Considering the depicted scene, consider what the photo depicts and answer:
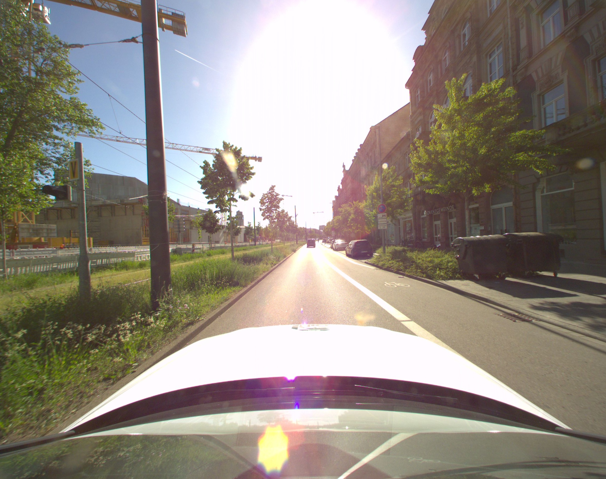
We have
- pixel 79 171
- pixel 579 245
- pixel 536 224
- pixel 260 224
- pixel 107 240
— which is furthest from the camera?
pixel 260 224

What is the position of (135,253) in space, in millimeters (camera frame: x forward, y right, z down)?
(17775, -13495, 1174)

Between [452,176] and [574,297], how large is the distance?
5.69 meters

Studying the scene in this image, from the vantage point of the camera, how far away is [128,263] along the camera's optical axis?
14800 mm

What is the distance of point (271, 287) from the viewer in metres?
7.36

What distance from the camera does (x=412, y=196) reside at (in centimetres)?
2100

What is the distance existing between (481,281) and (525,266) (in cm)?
161

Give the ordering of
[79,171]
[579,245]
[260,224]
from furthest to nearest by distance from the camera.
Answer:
1. [260,224]
2. [579,245]
3. [79,171]

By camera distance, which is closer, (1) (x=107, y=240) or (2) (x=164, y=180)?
(2) (x=164, y=180)

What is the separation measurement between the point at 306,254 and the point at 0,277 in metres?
19.5

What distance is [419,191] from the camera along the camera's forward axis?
2040cm

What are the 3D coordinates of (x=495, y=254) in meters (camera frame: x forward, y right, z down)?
(7.21, 5.98, 0.52)

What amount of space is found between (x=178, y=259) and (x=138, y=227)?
3337cm

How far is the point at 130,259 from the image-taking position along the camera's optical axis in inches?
678

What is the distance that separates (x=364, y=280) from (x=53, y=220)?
67.2 metres

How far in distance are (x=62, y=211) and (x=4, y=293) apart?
183ft

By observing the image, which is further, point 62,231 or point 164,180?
point 62,231

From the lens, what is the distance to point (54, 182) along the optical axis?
64.5 feet

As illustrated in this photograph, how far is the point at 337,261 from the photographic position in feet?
52.1

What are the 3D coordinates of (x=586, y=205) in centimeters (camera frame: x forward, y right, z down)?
(905, 1113, -130)

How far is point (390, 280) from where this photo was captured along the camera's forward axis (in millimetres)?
8408

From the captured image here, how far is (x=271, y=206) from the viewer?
65.0 feet

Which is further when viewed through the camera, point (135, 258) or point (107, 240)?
point (107, 240)
